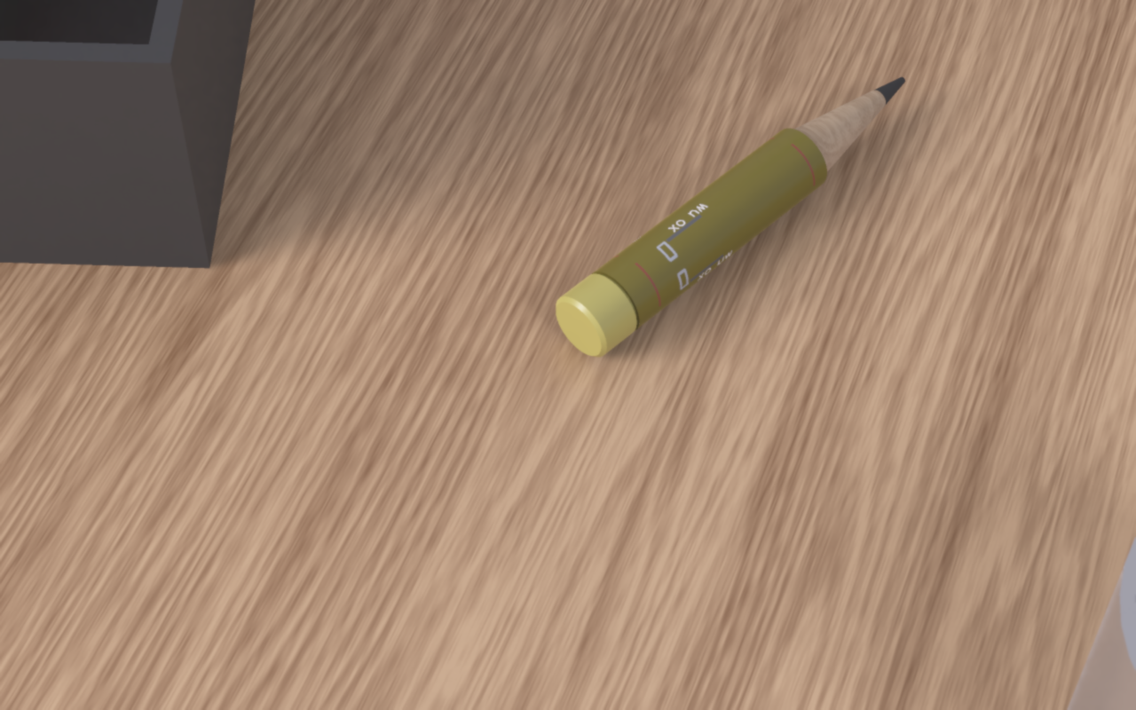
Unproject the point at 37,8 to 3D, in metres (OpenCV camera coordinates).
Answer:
(-0.152, -0.100, 0.623)

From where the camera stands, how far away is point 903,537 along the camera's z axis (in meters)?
0.519

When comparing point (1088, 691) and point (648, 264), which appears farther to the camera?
point (648, 264)

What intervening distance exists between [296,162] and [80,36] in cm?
7.9

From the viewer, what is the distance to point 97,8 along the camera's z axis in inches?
24.54

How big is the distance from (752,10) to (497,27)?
0.243ft

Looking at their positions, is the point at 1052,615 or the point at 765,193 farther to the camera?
the point at 765,193

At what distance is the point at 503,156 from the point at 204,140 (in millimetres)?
84

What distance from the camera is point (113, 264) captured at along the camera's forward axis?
22.36 inches

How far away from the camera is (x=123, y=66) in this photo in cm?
51.0

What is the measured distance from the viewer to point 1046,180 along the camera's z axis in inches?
23.21

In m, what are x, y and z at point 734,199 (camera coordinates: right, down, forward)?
(0.043, -0.040, 0.561)

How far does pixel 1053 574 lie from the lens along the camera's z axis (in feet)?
1.682

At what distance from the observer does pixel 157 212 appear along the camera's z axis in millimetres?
551

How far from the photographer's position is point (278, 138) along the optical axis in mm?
597

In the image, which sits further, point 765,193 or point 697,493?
point 765,193

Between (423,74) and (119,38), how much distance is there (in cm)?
8.7
